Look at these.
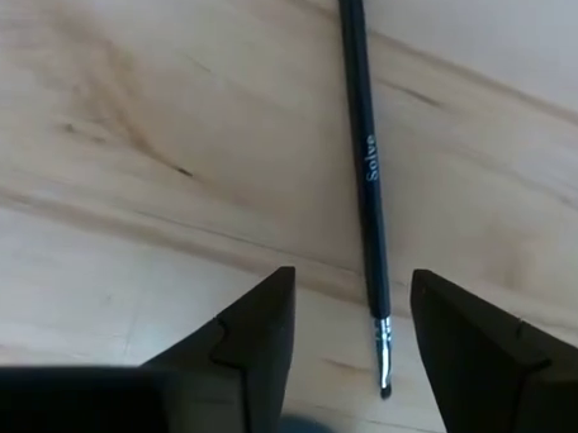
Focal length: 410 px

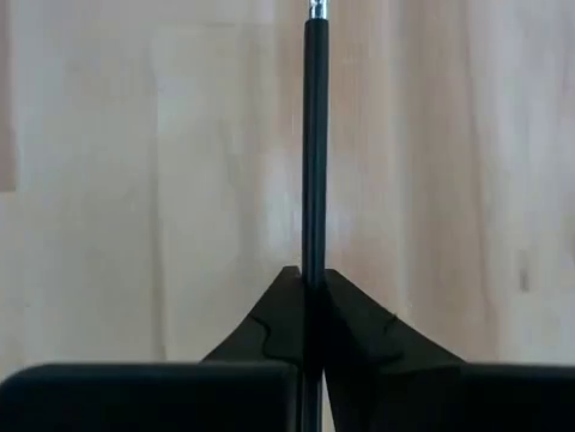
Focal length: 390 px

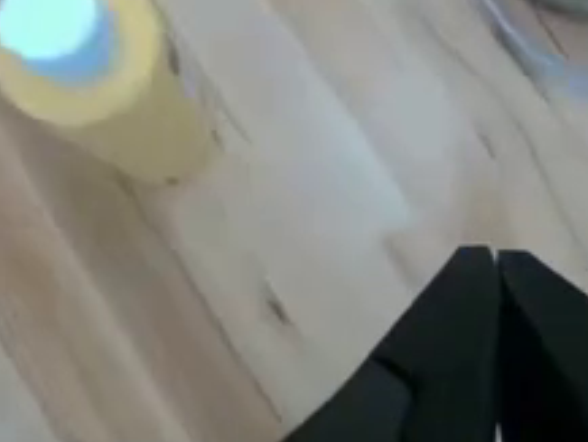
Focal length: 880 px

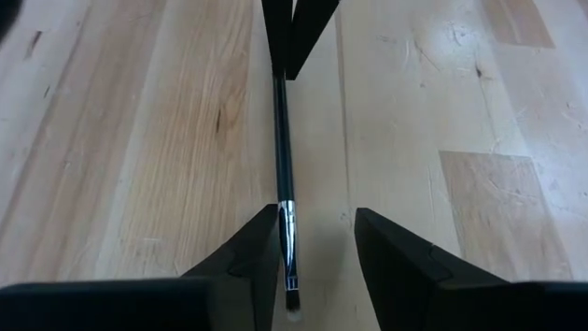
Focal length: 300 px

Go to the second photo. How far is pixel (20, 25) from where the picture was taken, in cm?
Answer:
about 12.2 cm
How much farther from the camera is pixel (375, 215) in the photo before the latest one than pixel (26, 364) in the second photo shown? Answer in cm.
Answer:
27.3 cm
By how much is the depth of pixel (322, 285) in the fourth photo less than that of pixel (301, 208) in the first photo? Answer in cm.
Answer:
2.6 cm
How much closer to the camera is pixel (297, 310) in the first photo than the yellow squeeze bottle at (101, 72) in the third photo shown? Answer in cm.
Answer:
12.5 cm
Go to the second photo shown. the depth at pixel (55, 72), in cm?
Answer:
about 12.3 cm
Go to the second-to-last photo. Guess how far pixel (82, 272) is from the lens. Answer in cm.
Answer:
about 39.3 cm
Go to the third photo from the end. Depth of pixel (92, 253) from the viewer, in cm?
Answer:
about 12.4 cm
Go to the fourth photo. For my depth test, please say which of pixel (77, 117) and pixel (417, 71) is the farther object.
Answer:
pixel (417, 71)
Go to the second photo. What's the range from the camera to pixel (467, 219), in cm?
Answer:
about 15.1 cm
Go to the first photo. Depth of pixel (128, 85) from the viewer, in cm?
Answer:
about 9.9 cm
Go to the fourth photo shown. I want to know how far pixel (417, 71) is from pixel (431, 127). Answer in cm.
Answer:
about 2.4 cm
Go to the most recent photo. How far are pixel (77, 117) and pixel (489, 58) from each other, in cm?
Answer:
about 15.4 cm
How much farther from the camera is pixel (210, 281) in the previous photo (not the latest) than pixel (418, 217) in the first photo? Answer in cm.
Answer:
28.0 cm
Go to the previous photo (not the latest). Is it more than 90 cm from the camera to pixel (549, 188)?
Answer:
no
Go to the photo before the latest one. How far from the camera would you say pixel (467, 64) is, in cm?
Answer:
about 39.7 cm
